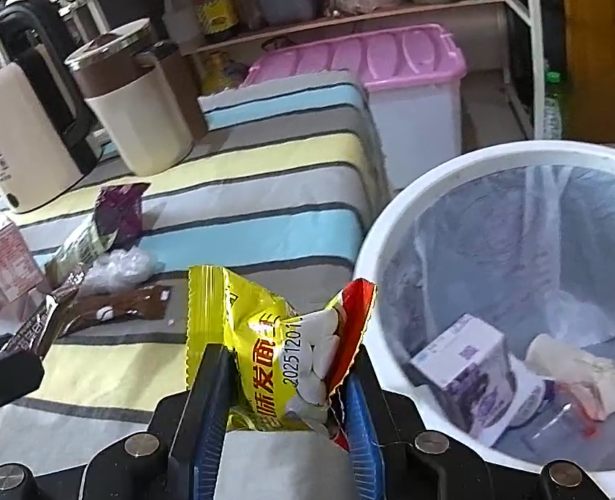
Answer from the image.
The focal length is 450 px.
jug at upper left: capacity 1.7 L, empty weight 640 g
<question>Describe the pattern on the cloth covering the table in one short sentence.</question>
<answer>It has wide stripes of grey, yellow, light blue and white, separated by dark lines.</answer>
<question>What's the camera depth reading for the surface at column 144, row 126 in cm? Number only.</question>
<answer>37.8</answer>
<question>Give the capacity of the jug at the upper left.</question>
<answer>1.7 L</answer>
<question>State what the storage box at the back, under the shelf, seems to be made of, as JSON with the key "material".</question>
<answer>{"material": "plastic"}</answer>
<question>Seen from the camera, which is farther off, the surface at column 272, row 362 or the surface at column 455, row 115?</question>
<answer>surface at column 455, row 115</answer>
<question>How far does the camera sit from the yellow snack packet at column 277, row 349 in cm? Number only.</question>
<answer>10.8</answer>
<question>Work out how far the surface at column 209, row 237 is from the camera's viewpoint. Use cm. Number only.</question>
<answer>31.2</answer>
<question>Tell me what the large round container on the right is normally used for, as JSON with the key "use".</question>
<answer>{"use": "holding rubbish"}</answer>
